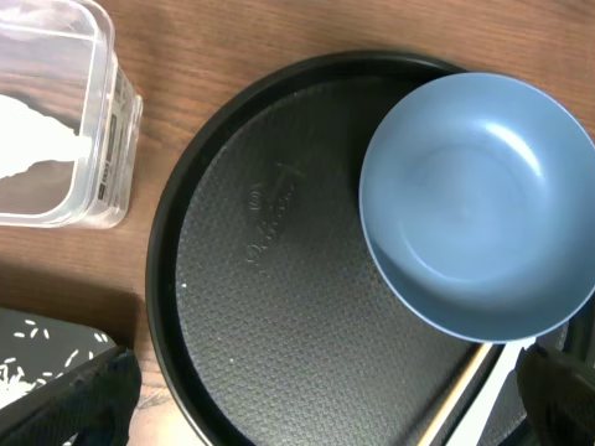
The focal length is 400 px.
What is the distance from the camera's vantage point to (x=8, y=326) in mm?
300

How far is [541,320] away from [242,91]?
0.293 metres

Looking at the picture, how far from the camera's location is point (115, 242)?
31.7 centimetres

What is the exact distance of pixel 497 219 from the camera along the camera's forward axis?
0.329 m

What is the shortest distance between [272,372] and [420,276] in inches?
5.42

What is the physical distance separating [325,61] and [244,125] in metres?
0.084

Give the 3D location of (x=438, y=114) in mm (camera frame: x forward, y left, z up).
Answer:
(317, -114, 88)

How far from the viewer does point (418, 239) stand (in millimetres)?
323

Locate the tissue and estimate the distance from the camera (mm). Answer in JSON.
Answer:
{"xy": [5, 124], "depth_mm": 293}

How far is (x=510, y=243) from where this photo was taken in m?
0.326

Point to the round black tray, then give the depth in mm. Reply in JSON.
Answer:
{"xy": [279, 273], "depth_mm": 317}

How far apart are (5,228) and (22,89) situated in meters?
0.109

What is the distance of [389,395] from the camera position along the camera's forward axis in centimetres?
30.9

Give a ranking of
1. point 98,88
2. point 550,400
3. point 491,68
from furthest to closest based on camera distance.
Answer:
1. point 491,68
2. point 98,88
3. point 550,400

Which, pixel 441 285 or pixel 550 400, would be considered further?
pixel 441 285

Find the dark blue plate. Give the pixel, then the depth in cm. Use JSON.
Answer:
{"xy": [489, 205], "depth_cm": 33.0}

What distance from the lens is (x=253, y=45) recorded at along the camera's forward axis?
1.131 feet

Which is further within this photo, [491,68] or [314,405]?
[491,68]

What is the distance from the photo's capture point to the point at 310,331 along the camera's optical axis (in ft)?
1.025

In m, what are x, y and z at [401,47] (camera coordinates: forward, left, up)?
(0.351, -0.092, 0.156)
